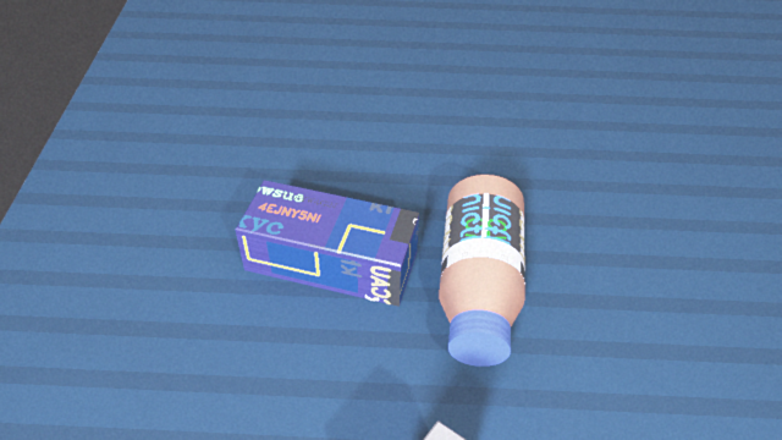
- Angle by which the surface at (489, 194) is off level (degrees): 1 degree
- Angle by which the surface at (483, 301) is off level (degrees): 24 degrees
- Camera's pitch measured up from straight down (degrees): 43 degrees
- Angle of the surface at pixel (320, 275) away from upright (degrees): 0 degrees
